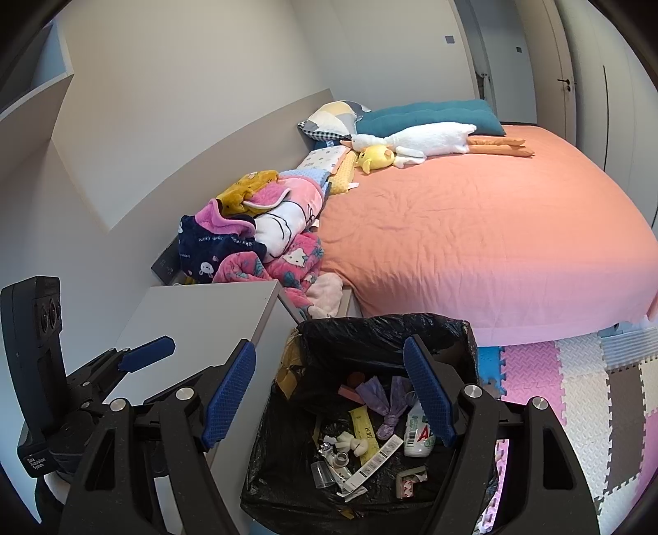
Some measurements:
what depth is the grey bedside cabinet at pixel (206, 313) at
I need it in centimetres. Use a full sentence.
From the viewpoint of this photo, the grey bedside cabinet at pixel (206, 313) is 44 cm away.
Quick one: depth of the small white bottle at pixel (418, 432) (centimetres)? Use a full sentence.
The small white bottle at pixel (418, 432) is at a depth of 40 cm.
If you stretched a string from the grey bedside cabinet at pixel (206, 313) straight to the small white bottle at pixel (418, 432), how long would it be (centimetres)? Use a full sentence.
Taking depth into account, the grey bedside cabinet at pixel (206, 313) and the small white bottle at pixel (418, 432) are 47 cm apart.
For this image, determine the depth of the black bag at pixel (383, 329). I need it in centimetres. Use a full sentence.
The camera is separated from the black bag at pixel (383, 329) by 42 cm.
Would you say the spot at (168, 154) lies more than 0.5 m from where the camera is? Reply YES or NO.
YES
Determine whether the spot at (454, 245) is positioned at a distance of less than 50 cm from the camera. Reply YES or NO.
NO
